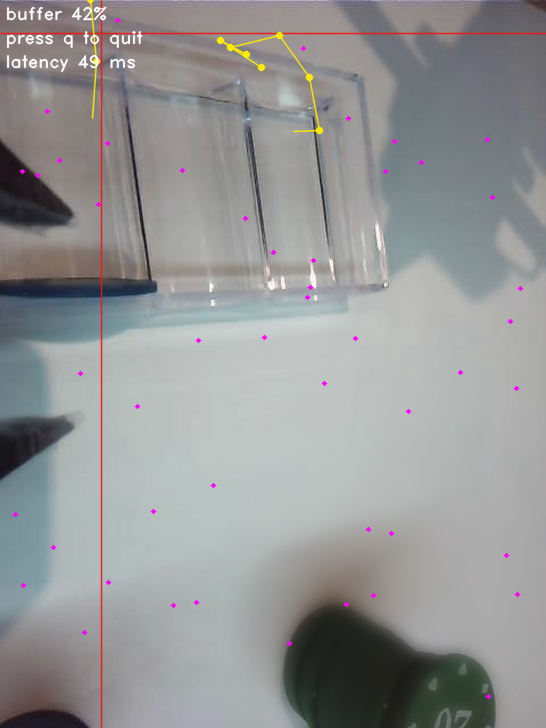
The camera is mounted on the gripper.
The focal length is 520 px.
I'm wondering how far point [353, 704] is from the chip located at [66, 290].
0.136 m.
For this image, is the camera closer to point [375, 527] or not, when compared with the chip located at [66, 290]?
No.
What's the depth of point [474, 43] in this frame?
0.250 m.
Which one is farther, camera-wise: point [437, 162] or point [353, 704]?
Point [437, 162].
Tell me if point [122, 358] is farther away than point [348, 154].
No.
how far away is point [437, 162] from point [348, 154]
0.052 m.
